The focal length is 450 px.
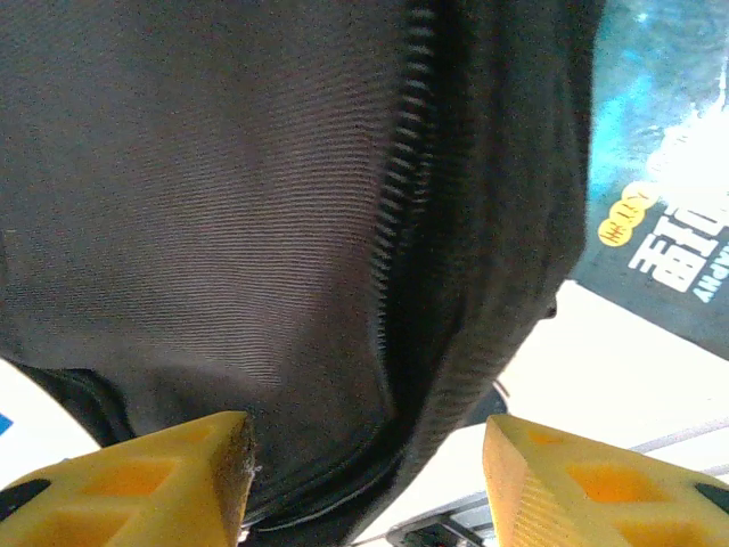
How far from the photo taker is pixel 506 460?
0.263 ft

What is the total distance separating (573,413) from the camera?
0.829 ft

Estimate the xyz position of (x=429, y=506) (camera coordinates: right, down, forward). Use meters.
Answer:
(0.072, 0.248, 0.474)

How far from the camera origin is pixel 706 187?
0.444ft

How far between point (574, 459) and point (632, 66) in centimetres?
11.1

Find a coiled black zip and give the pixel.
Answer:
[393,228]

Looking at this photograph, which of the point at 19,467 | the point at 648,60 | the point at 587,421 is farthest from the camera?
the point at 19,467

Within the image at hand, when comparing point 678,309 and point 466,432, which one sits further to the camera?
point 466,432

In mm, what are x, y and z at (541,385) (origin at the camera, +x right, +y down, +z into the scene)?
(100, 63, 249)

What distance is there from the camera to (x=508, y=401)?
0.887ft

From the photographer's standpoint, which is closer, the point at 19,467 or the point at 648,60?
the point at 648,60

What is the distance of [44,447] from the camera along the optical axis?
2.499 ft

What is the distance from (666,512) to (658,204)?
0.116m

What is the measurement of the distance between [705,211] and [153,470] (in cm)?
16.5

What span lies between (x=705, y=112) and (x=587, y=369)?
13.8cm

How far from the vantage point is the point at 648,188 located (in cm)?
14.3

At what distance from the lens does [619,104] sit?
0.132 m

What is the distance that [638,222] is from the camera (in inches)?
5.84
